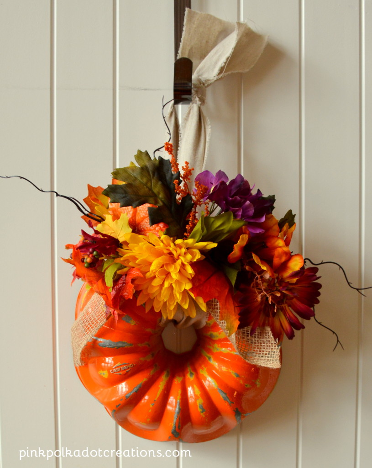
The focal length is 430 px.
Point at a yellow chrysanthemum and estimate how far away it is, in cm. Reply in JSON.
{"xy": [164, 271], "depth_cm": 47.4}
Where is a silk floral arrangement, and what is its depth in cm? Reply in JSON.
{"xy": [194, 247], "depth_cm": 47.8}
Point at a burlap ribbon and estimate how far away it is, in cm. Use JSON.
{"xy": [192, 146], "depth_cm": 59.0}
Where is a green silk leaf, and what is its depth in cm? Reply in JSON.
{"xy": [152, 192], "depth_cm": 50.1}
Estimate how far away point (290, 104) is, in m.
0.657
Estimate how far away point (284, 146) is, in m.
0.659
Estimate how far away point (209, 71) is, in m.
0.608
